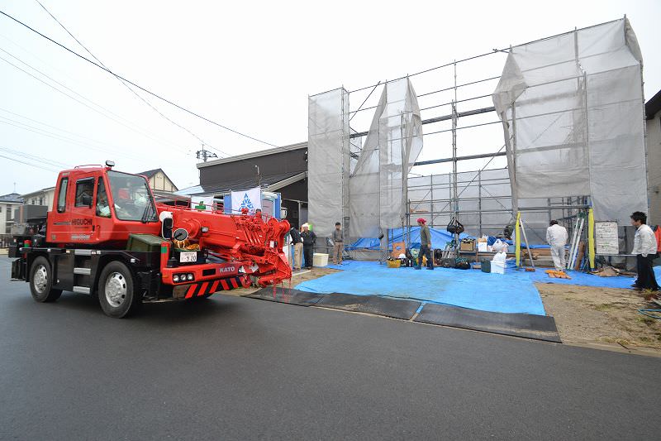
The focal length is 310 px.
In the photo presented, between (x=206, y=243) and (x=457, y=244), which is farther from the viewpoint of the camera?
(x=457, y=244)

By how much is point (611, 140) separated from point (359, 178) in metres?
8.86

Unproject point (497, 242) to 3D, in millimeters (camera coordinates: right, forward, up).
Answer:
(6104, 11250, -814)

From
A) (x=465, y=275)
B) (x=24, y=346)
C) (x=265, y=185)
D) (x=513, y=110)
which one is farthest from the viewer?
(x=265, y=185)

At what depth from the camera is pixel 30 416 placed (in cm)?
245

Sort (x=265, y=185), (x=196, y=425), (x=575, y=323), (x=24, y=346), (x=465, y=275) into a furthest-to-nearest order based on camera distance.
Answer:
(x=265, y=185)
(x=465, y=275)
(x=575, y=323)
(x=24, y=346)
(x=196, y=425)

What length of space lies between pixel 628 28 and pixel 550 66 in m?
2.09

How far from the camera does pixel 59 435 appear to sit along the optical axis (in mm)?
2230

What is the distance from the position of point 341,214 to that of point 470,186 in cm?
793

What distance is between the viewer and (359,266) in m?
12.4

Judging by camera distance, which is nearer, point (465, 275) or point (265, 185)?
point (465, 275)

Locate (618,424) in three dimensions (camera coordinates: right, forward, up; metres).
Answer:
(2.22, 2.38, -1.58)

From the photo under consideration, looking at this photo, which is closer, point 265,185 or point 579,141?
point 579,141

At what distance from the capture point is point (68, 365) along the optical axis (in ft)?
11.1

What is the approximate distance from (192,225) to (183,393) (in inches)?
128

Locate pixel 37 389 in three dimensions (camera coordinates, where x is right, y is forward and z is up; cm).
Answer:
(-273, 288, -157)

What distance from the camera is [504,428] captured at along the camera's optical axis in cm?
233

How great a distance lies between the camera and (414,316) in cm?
551

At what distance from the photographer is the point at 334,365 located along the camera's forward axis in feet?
11.2

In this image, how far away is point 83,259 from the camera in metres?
5.86

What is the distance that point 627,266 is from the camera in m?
9.61

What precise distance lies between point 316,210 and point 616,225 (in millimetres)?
10638

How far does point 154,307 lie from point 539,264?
12.3 metres
